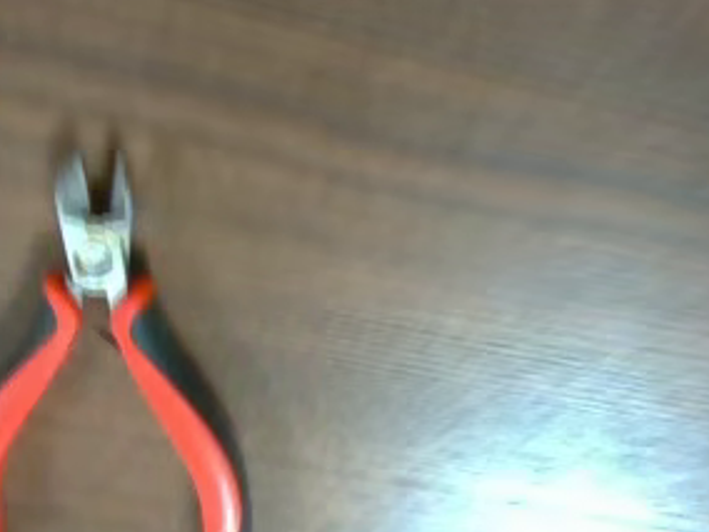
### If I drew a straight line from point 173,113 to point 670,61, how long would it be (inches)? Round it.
4 inches

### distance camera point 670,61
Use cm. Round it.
17 centimeters

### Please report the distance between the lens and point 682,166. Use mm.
182 millimeters

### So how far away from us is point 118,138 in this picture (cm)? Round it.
17 centimeters

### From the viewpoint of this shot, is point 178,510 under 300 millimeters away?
Yes

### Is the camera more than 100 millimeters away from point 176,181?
Yes

